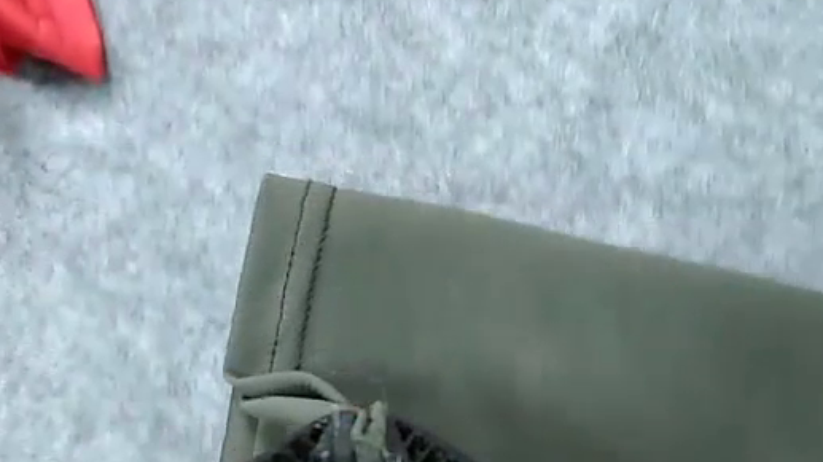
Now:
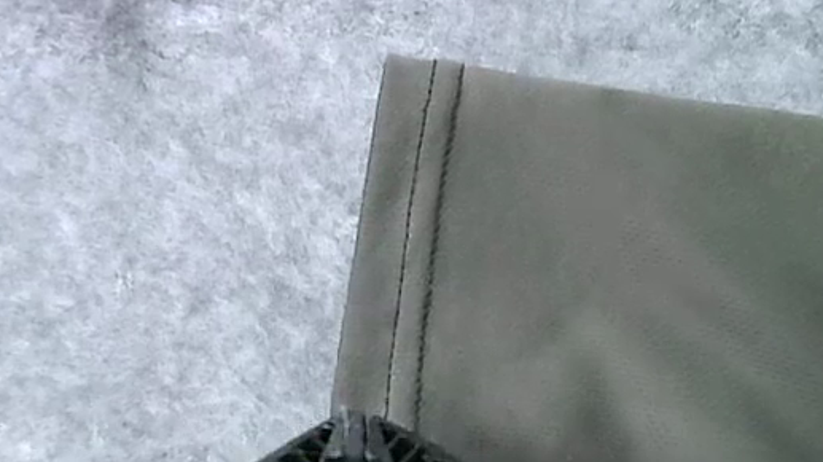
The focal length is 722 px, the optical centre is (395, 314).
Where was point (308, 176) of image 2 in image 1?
[191, 309]
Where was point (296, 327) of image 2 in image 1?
[176, 460]
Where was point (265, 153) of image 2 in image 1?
[149, 283]
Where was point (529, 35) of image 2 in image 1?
[408, 179]
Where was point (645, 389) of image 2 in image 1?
out of view
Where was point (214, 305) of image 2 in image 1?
[97, 435]
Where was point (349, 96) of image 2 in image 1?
[234, 228]
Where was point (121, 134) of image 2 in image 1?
[3, 253]
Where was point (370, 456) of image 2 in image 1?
on the gripper
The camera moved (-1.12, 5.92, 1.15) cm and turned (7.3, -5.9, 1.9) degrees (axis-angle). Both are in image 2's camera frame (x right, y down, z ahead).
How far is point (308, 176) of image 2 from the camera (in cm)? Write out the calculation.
Match in image 1: (191, 309)
Lens distortion: small
Without the rotation = (191, 309) rotated by (-7.3, 5.9, -1.9) degrees = (270, 406)
Disparity in y = 406 − 176 = 230 px
Pixels from centre = 406 − 314 = 92 px
Depth = (focal length × move down − pixels from centre × move ahead) / disparity = (722 × 5.92 − 92 × 1.15) / 230 = (4274.24 − 105.8) / 230 = 4168.44 / 230 = 18.1 cm
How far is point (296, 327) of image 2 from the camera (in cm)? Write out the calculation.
Match in image 1: (176, 460)
Lens distortion: small
Without the rotation = (176, 460) rotated by (-7.3, 5.9, -1.9) degrees = (255, 560)
Disparity in y = 560 − 327 = 233 px
Pixels from centre = 560 − 314 = 246 px
Depth = (focal length × move down − pixels from centre × move ahead) / disparity = (722 × 5.92 − 246 × 1.15) / 233 = (4274.24 − 282.9) / 233 = 3991.34 / 233 = 17.1 cm
